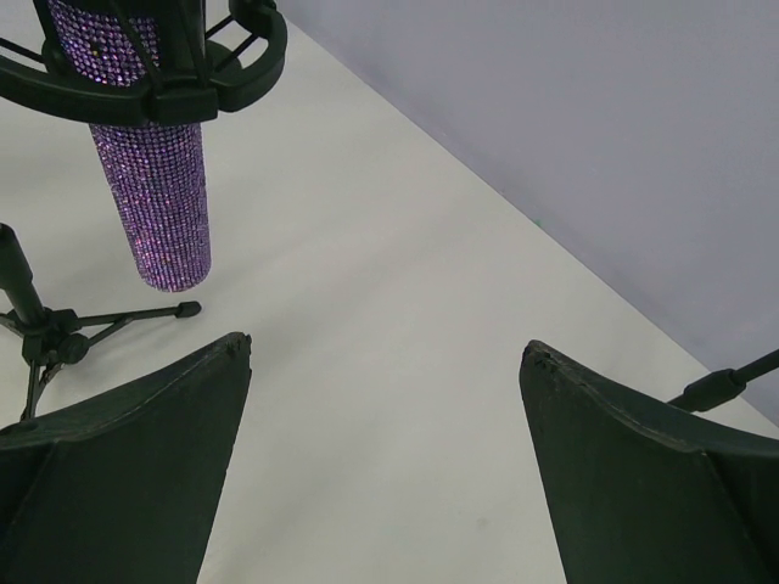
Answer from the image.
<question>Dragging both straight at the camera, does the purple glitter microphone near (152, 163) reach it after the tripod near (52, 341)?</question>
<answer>no</answer>
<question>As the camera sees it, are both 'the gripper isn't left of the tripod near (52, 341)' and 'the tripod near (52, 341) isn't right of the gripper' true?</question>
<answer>yes</answer>
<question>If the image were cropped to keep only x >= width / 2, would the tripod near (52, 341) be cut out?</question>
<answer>yes</answer>
